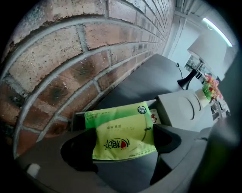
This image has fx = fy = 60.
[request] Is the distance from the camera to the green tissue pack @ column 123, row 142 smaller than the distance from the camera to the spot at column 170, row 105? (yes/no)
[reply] yes
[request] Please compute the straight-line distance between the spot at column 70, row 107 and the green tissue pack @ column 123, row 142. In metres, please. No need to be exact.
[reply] roughly 0.14m
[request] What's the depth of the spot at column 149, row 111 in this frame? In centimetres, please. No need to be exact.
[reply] roughly 16cm
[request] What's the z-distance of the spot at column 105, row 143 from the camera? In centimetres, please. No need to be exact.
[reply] roughly 9cm
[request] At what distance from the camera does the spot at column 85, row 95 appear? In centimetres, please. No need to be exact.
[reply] roughly 13cm
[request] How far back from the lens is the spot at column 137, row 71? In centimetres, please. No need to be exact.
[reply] roughly 30cm
